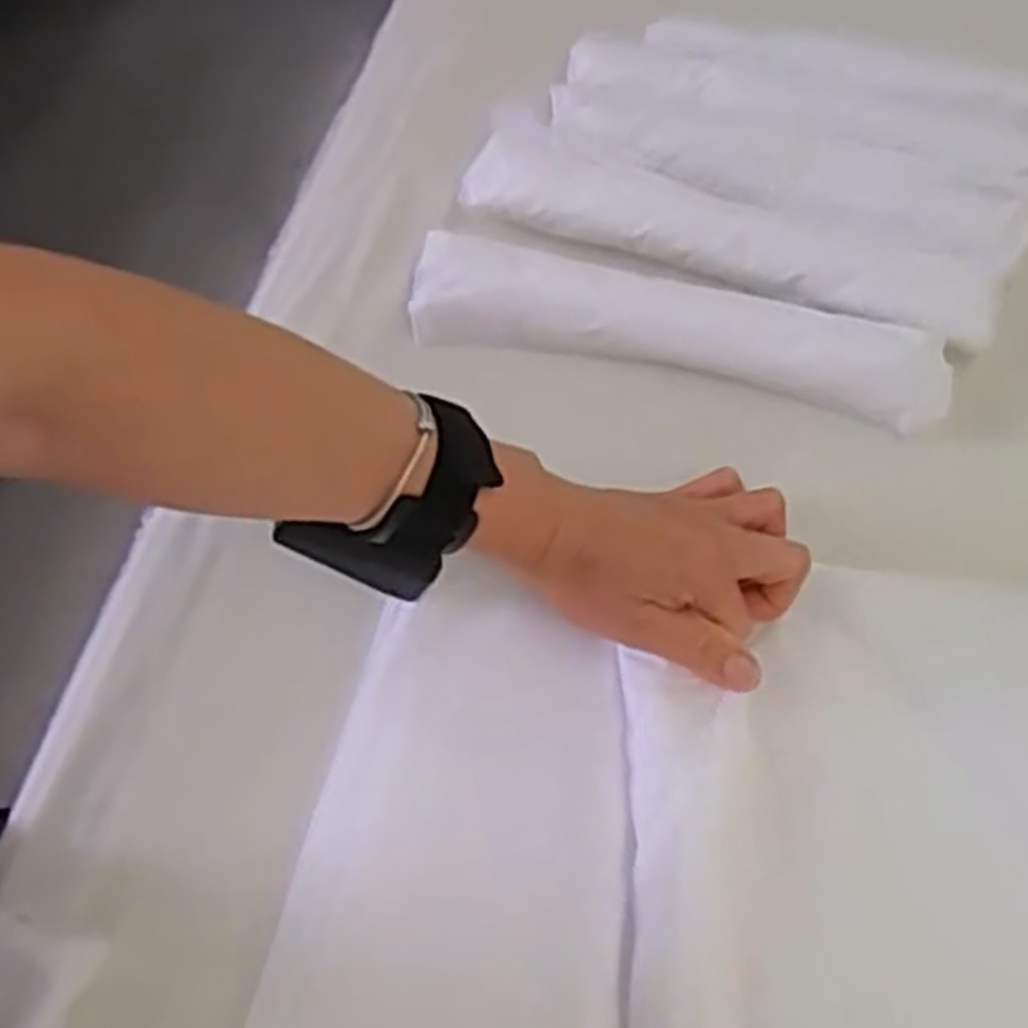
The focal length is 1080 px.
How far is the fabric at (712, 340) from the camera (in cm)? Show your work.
Edge pixels: (410, 280), (951, 382)
Physical size ≈ 28.3 cm
Size in pixels = √((951 − 410)² + (382 − 280)²) = 551 px
Depth = focal length × physical size / size in pixels = 1080 × 28.3 / 551 = 55.5 cm
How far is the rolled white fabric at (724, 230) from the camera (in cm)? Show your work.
Edge pixels: (476, 159), (993, 324)
Physical size ≈ 29.3 cm
Size in pixels = √((993 − 476)² + (324 − 159)²) = 543 px
Depth = focal length × physical size / size in pixels = 1080 × 29.3 / 543 = 58.3 cm
